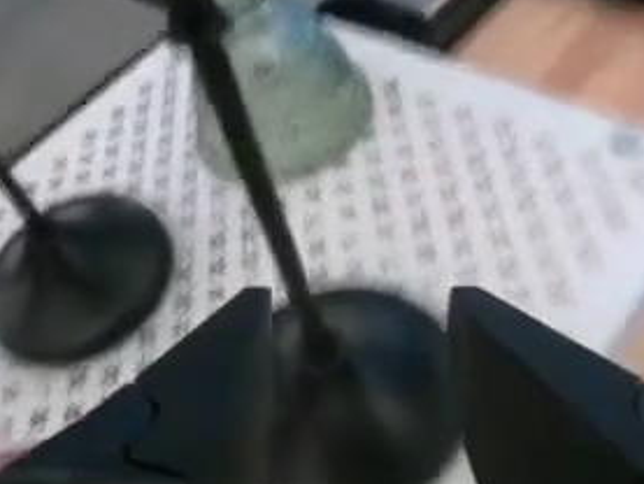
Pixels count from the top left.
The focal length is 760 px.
How far does the surface at (x=619, y=52) lie from the point of view of this shot (mm)? Format: JSON
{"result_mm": 504}

Which is closer: the surface at (x=524, y=205), the surface at (x=612, y=457)? Format: JSON
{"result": "surface at (x=612, y=457)"}

Between the surface at (x=196, y=443) and the surface at (x=487, y=147), which is at greater depth? Format: JSON
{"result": "surface at (x=487, y=147)"}

